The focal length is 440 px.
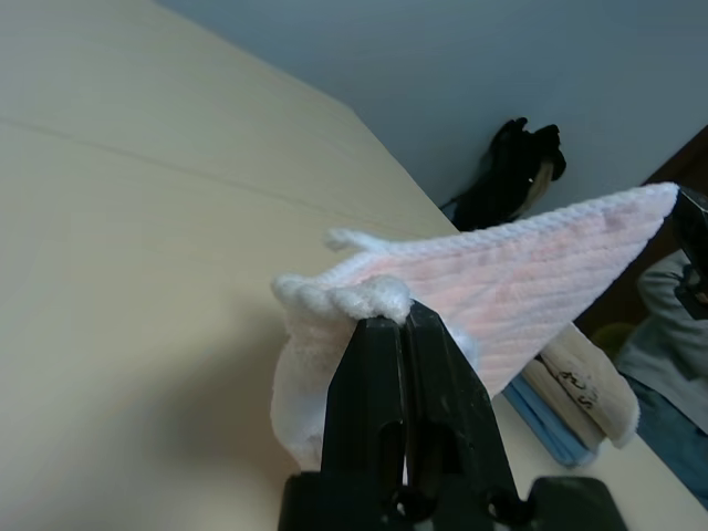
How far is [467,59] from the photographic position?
4.820ft

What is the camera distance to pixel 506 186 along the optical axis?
1885 millimetres

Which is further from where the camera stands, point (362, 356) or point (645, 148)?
point (645, 148)

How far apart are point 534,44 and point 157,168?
1.522 meters

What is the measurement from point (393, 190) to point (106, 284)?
2.167ft

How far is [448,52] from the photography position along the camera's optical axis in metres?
1.431

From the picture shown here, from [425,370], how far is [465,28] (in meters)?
1.551

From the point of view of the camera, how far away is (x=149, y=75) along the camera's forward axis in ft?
1.835

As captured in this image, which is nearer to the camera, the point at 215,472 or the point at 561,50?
the point at 215,472

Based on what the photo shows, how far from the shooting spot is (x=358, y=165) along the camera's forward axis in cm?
85.4

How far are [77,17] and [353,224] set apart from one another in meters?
0.440

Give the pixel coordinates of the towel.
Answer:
[365, 301]

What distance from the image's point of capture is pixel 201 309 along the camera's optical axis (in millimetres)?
312

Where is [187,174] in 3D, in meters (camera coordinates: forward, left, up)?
(0.434, 0.163, 0.097)

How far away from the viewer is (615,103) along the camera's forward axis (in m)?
1.696

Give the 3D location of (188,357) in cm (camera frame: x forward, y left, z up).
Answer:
(27.4, 10.2, -5.3)

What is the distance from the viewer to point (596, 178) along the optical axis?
184.5cm

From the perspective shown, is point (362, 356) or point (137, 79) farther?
point (137, 79)
